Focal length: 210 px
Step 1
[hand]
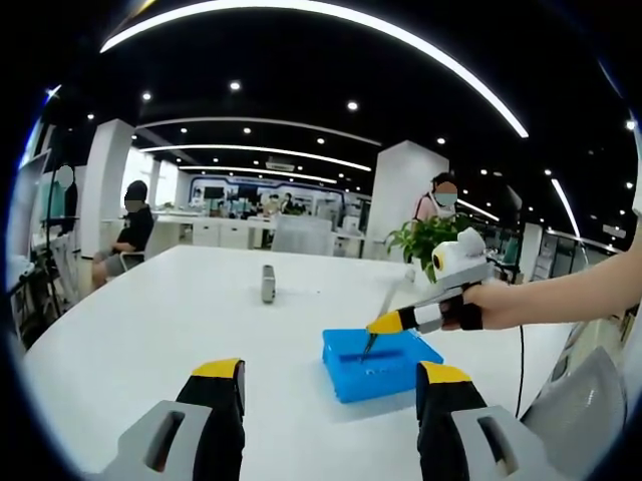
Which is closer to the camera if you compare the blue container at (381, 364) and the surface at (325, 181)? The blue container at (381, 364)
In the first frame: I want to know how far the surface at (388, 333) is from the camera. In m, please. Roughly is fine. ~0.25 m
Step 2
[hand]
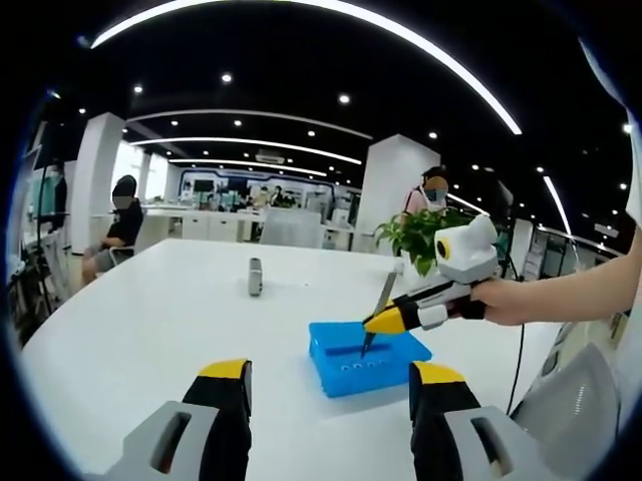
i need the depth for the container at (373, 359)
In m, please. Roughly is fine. ~0.33 m
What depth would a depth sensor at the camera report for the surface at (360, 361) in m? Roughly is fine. ~0.32 m
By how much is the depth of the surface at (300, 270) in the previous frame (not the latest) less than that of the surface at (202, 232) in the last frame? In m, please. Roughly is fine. 1.38 m
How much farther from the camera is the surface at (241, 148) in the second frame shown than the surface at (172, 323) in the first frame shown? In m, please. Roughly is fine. 4.02 m
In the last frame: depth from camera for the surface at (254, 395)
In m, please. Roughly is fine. ~0.22 m
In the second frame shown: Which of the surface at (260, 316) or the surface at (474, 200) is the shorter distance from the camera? The surface at (260, 316)
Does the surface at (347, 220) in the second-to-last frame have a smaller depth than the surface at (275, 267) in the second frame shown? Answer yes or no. No
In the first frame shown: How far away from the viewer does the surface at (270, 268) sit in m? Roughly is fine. ~0.58 m
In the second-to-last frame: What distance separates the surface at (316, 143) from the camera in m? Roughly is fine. ~4.10 m
